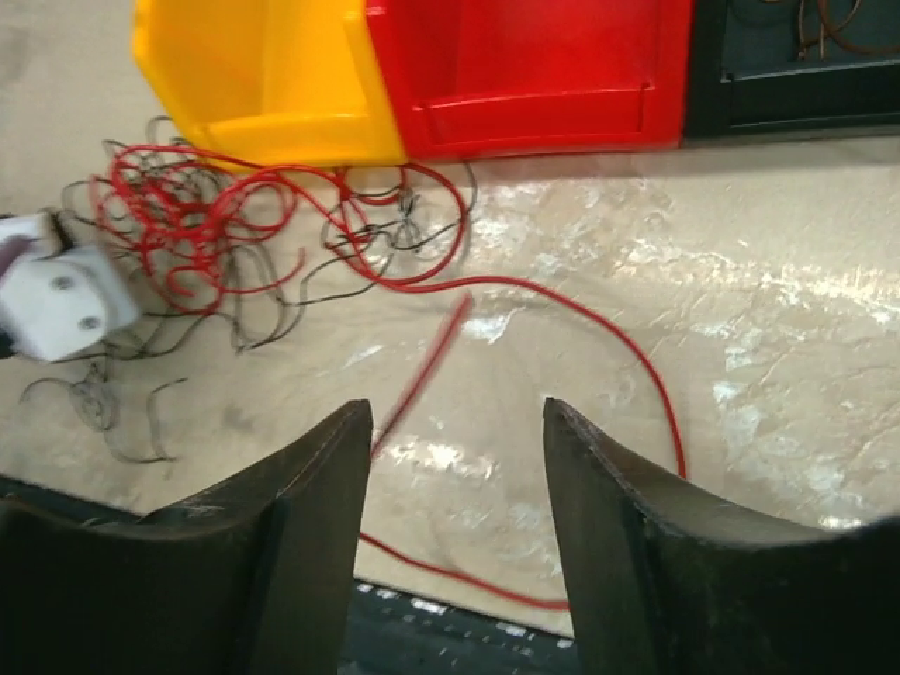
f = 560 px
Is the red bin at (488, 78) offset from the gripper's forward axis by at most 1 inch?
A) No B) Yes
B
Which way must the yellow bin at (263, 80) move to reach the red bin at (488, 78), left or right?
A) left B) right
B
